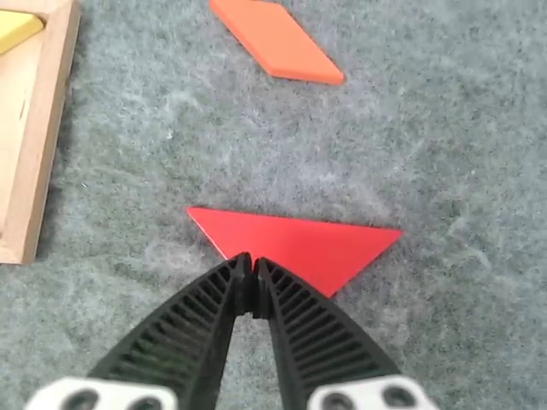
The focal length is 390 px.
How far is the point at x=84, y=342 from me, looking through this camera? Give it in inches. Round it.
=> 6 inches
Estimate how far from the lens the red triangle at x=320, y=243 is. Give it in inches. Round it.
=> 7 inches
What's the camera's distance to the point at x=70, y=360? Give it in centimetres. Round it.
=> 16 centimetres
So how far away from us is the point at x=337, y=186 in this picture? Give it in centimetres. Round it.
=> 18 centimetres
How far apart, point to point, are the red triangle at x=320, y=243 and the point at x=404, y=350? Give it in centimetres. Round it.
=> 6 centimetres
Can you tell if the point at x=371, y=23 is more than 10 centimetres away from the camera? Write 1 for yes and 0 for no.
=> 1
